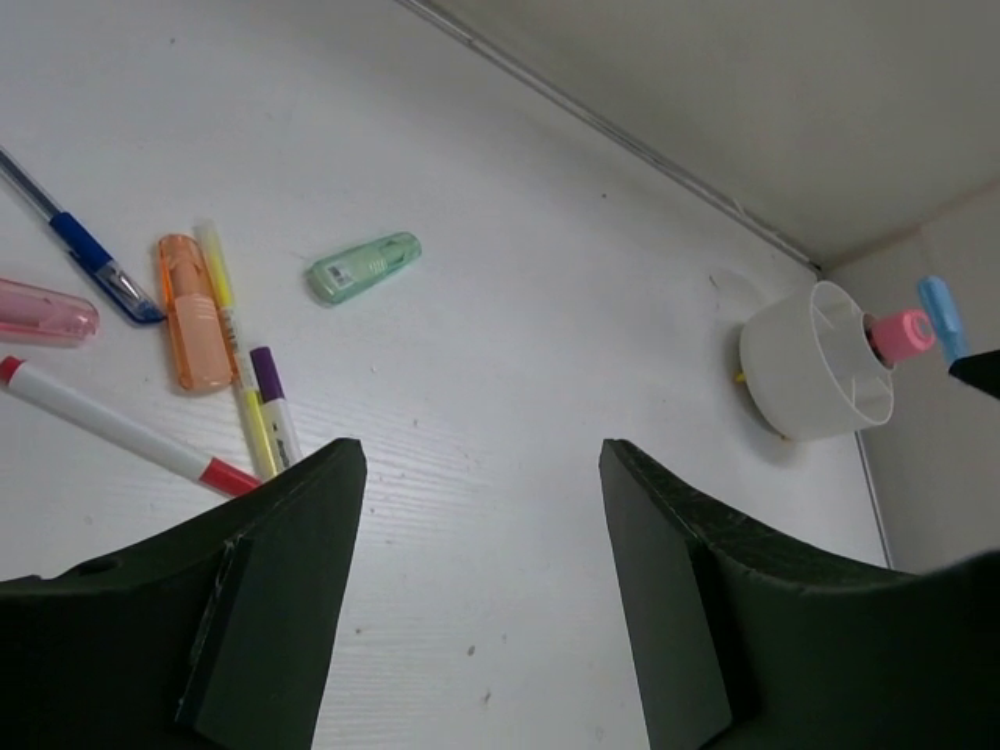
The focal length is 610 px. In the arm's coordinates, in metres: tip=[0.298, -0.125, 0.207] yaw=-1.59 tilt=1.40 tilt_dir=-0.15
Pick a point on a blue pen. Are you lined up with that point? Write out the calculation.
Blue pen: pixel (88, 253)
Going straight down, the gripper lands at: (248, 569)
Gap right in the image ≈ -0.102 m
Gap up in the image ≈ 0.134 m
Image right, in the arm's axes = (cos(yaw), sin(yaw)) = (cos(-1.59), sin(-1.59)) = (-0.019, -1.000)
Image up, in the arm's axes = (-sin(yaw), cos(yaw)) = (1.000, -0.019)
Move = gap right * image right + gap up * image up = -0.102 * (-0.019, -1.000) + 0.134 * (1.000, -0.019) = (0.136, 0.099) m
Target = tip + move = (0.298, -0.125) + (0.136, 0.099) = (0.434, -0.026) m
Length of the move = sqrt(0.136^2 + 0.099^2) = 0.168 m
Lined up (within 0.02 m)? 0.168 >= 0.02, so no
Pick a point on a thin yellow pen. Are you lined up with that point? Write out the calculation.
Thin yellow pen: pixel (207, 235)
Going straight down, the gripper lands at: (248, 569)
Gap right in the image ≈ -0.055 m
Gap up in the image ≈ 0.170 m
Image right, in the arm's axes = (cos(yaw), sin(yaw)) = (cos(-1.59), sin(-1.59)) = (-0.019, -1.000)
Image up, in the arm's axes = (-sin(yaw), cos(yaw)) = (1.000, -0.019)
Move = gap right * image right + gap up * image up = -0.055 * (-0.019, -1.000) + 0.170 * (1.000, -0.019) = (0.171, 0.052) m
Target = tip + move = (0.298, -0.125) + (0.171, 0.052) = (0.469, -0.073) m
Length of the move = sqrt(0.171^2 + 0.052^2) = 0.179 m
Lined up (within 0.02 m)? 0.179 >= 0.02, so no
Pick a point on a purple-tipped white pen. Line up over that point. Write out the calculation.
Purple-tipped white pen: pixel (283, 438)
Going straight down, the gripper lands at: (248, 569)
Gap right in the image ≈ 0.005 m
Gap up in the image ≈ 0.066 m
Image right, in the arm's axes = (cos(yaw), sin(yaw)) = (cos(-1.59), sin(-1.59)) = (-0.019, -1.000)
Image up, in the arm's axes = (-sin(yaw), cos(yaw)) = (1.000, -0.019)
Move = gap right * image right + gap up * image up = 0.005 * (-0.019, -1.000) + 0.066 * (1.000, -0.019) = (0.066, -0.006) m
Target = tip + move = (0.298, -0.125) + (0.066, -0.006) = (0.364, -0.131) m
Length of the move = sqrt(0.066^2 + (-0.006)^2) = 0.066 m
Lined up already (within 0.02 m)? 0.066 >= 0.02, so no
